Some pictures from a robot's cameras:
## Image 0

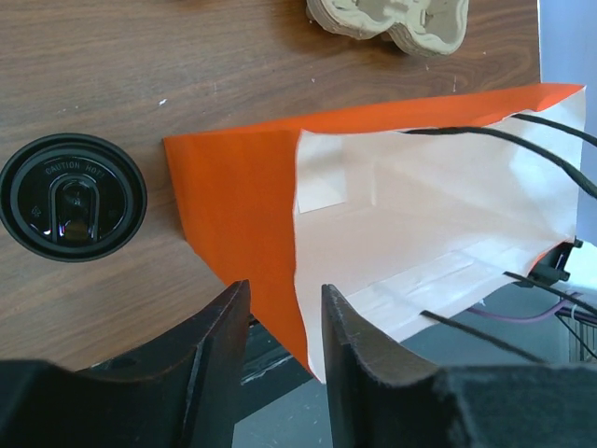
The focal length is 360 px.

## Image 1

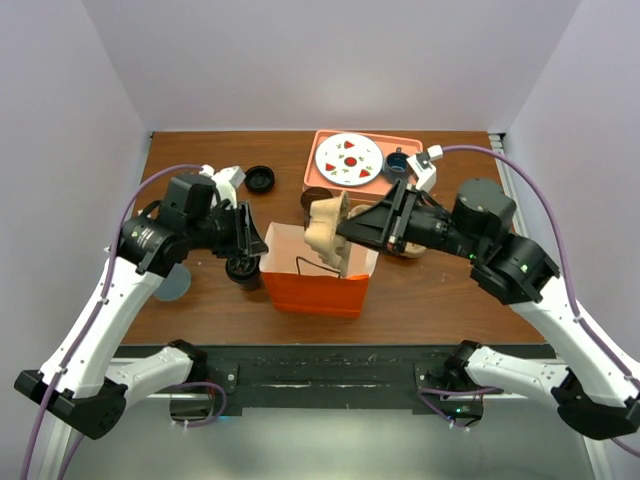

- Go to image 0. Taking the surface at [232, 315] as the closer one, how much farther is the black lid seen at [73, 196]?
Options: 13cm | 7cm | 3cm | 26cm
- 13cm
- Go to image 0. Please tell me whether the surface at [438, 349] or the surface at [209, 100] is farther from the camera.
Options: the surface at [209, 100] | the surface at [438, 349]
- the surface at [438, 349]
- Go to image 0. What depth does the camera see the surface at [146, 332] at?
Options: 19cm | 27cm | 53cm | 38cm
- 38cm
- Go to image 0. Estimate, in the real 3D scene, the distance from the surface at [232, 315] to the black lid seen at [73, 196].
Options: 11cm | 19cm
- 19cm
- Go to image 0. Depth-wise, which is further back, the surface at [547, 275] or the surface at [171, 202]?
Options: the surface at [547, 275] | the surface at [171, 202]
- the surface at [547, 275]
